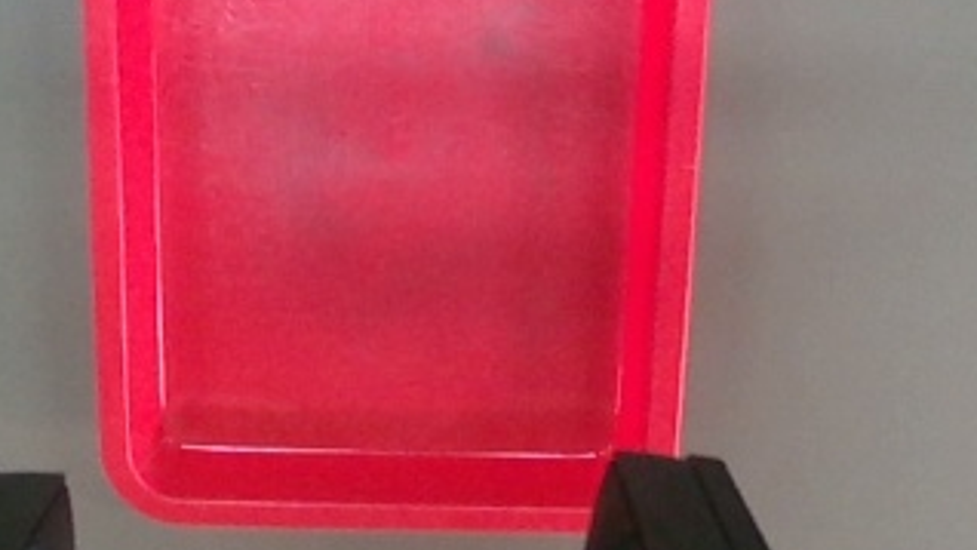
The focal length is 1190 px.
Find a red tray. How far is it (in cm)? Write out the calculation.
Location: (397, 26)
Edges: (91, 153), (696, 164)
Apparent size = √((696 − 91)² + (164 − 153)²) = 605 px
Physical size ≈ 26.3 cm
Distance from the camera = focal length × physical size ÷ apparent size = 1190 × 26.3 ÷ 605 = 51.7 cm
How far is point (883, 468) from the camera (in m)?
0.572
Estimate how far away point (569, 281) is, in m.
0.555
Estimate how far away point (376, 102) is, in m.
0.540
